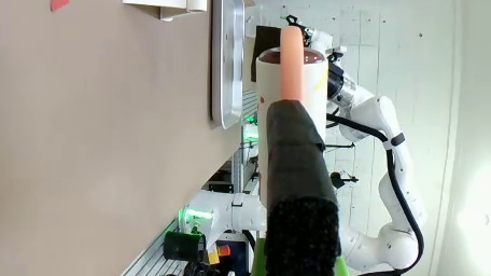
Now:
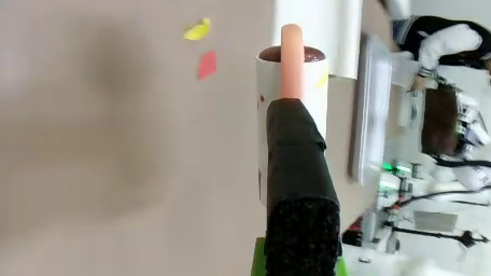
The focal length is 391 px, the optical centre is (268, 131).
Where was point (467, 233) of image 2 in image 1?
[335, 174]
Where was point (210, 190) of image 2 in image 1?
[71, 125]
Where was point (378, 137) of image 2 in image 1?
[237, 82]
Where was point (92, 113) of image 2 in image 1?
out of view
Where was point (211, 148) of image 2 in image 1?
[68, 81]
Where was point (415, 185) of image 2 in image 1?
hidden
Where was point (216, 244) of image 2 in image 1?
[83, 182]
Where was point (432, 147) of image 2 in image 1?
hidden
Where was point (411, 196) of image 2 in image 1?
hidden
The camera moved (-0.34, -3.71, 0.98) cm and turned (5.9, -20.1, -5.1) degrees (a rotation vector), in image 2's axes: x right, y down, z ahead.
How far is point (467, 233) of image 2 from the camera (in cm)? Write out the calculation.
Match in image 1: (335, 174)
Lens distortion: too large to triangulate
Depth by eye ≈ 247.2 cm
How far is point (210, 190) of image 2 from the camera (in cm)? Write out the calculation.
Match in image 1: (71, 125)
Lens distortion: too large to triangulate
Depth by eye ≈ 37.8 cm
